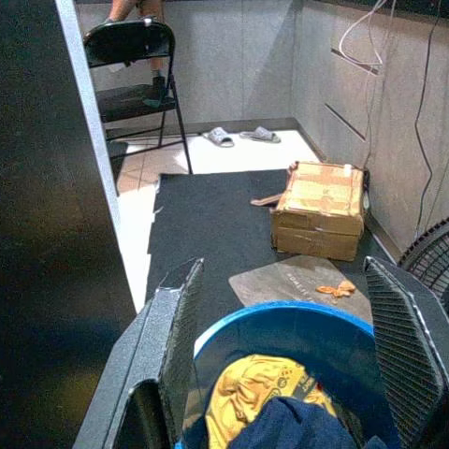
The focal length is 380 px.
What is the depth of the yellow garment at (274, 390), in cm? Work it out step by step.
Real size ~ 16.1 cm
Edges: (207, 410), (314, 379)
Size in pixels = sqrt((314 - 207)**2 + (410 - 379)**2) = 111 px
Depth = focal length * real size / size in pixels = 380 * 16.1 / 111 = 55.1 cm
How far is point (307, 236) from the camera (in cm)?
128.1
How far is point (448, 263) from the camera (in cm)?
56.2
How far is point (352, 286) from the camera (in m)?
1.214
